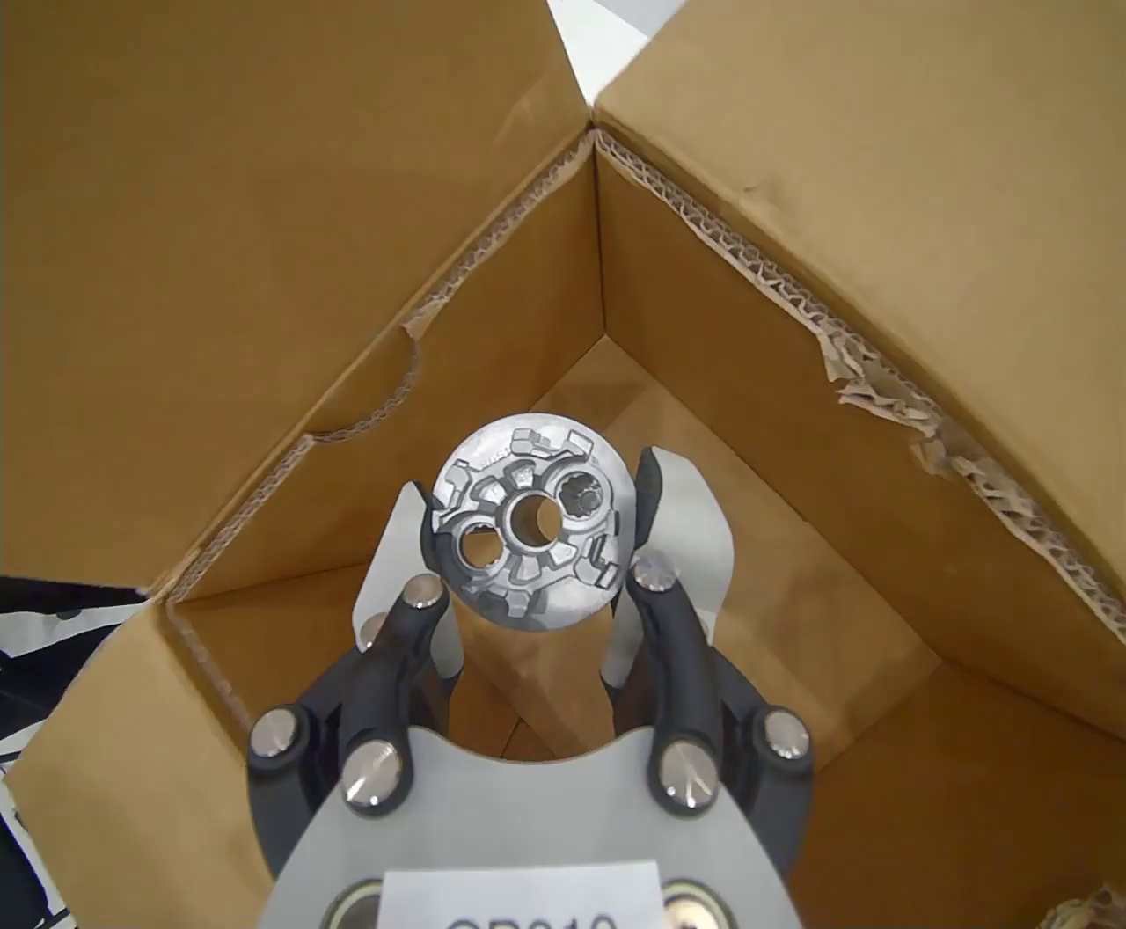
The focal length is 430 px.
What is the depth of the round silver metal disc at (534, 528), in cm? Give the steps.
Physical size ≈ 5.5 cm
Edges: (534, 413), (534, 629)
Apparent size = 629 - 413 = 216 px
Distance = focal length · physical size / apparent size = 430 · 5.5 / 216 = 10.9 cm
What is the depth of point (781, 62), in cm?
11.8
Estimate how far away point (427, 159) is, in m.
0.118
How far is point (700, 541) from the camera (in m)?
0.092
